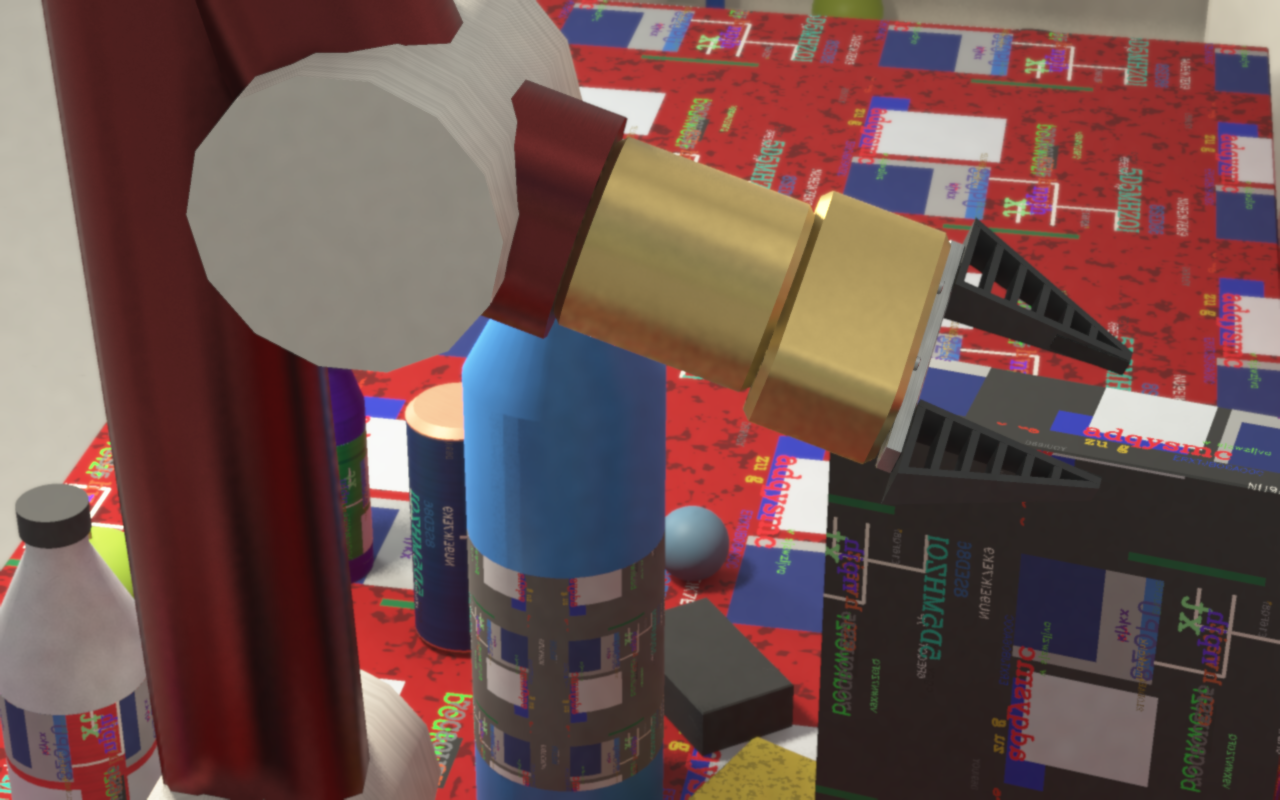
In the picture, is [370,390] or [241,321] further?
[370,390]

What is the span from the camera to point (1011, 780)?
1.065 meters

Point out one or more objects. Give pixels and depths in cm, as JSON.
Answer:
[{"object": "ball", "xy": [695, 543], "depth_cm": 140.3}, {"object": "box", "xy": [719, 681], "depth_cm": 130.4}]

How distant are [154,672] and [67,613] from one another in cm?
10.9

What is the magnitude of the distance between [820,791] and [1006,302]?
0.273m

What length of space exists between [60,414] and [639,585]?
78.03 inches

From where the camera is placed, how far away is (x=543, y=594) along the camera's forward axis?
1.155m

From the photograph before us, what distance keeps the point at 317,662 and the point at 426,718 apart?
0.325m

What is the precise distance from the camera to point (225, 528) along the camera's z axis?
37.77 inches

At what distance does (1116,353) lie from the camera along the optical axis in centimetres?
91.9

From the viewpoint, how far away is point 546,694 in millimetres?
1181

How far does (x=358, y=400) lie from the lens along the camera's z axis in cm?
138.4

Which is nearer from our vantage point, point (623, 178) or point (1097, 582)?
point (623, 178)

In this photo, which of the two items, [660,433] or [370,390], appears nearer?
[660,433]

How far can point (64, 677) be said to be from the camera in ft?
3.628

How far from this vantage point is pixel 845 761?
1090 mm

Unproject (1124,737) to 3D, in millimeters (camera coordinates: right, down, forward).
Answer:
(188, 131, 1037)

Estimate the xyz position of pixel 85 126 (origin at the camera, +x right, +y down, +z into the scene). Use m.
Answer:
(-0.185, -0.091, 0.893)
